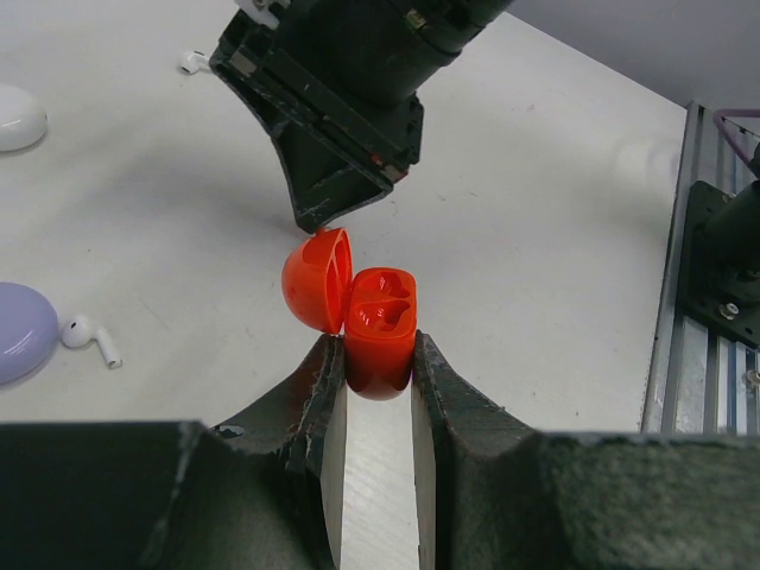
Can you tell me whether the white earbud at (80, 331) or the lid at (317, 272) is closer to the camera?
=> the lid
Ignore everything else; how wide is the lid at (317, 272)?
=> approx. 0.022 meters
